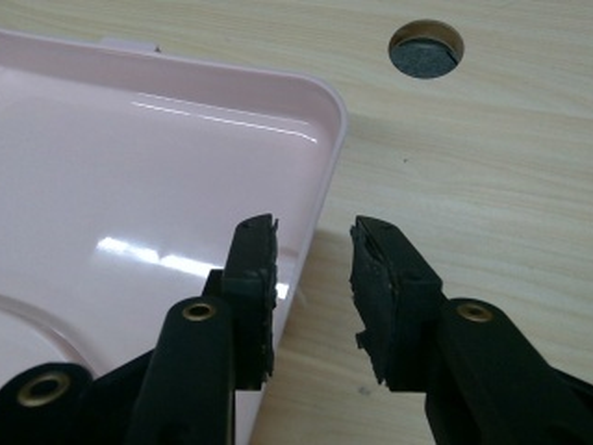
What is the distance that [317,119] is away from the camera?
18.0 cm

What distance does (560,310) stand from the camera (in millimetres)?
218

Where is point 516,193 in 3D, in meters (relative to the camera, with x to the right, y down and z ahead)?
(0.128, -0.017, 0.240)

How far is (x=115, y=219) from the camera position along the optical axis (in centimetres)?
17.9

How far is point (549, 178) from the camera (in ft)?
0.788

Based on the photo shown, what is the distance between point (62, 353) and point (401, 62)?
0.263 meters

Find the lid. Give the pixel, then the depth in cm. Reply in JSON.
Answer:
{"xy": [117, 186], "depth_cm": 18.5}

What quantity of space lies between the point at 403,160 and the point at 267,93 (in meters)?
0.112

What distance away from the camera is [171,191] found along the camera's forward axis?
18.2cm

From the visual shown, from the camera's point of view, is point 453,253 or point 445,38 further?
point 445,38

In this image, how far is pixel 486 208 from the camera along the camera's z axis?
239 mm

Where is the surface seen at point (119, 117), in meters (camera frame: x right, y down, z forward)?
(-0.089, -0.052, 0.197)

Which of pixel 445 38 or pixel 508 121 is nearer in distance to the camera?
pixel 508 121

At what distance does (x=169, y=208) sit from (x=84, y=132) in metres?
0.064

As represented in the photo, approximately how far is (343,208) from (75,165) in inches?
5.91

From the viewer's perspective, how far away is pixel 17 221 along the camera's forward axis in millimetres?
182

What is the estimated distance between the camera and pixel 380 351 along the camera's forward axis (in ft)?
0.269

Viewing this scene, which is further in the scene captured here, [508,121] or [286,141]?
[508,121]
